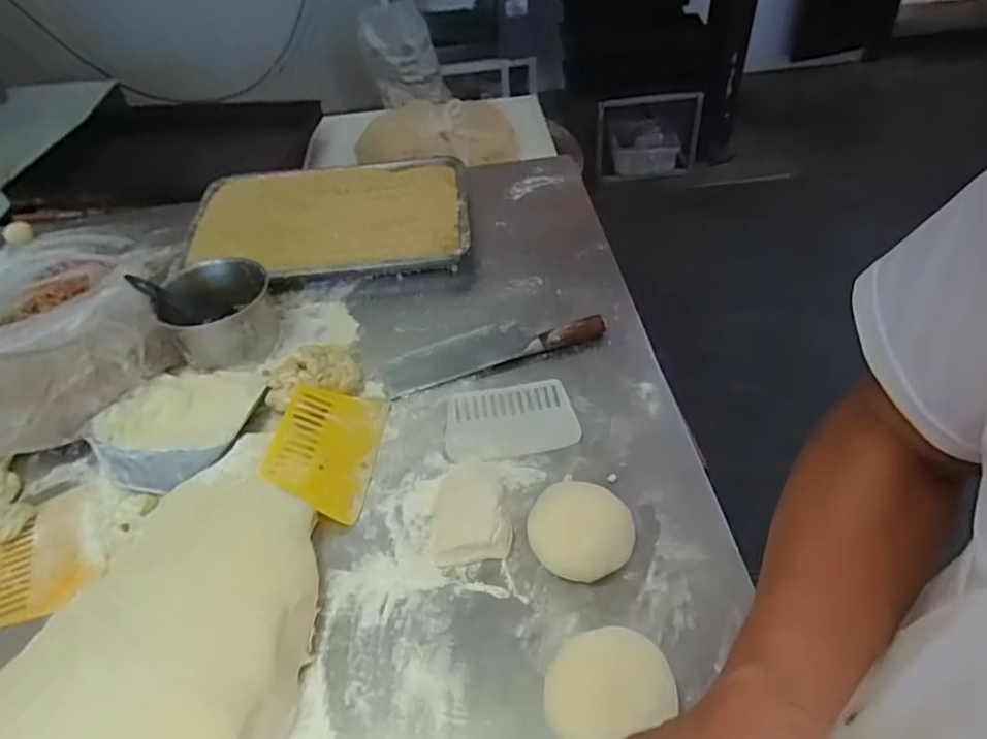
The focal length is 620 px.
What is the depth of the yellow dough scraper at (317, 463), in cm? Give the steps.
Edges: (373, 398), (338, 523)
Actual size ≈ 15.6 cm
Size in pixels = √((373 - 338)² + (523 - 398)²) = 130 px
Depth = focal length × actual size / size in pixels = 620 × 15.6 / 130 = 74.4 cm
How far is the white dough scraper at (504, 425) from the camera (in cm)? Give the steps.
Edges: (444, 436), (577, 416)
Actual size ≈ 17.1 cm
Size in pixels = √((577 - 444)² + (436 - 416)²) = 134 px
Depth = focal length × actual size / size in pixels = 620 × 17.1 / 134 = 79.1 cm
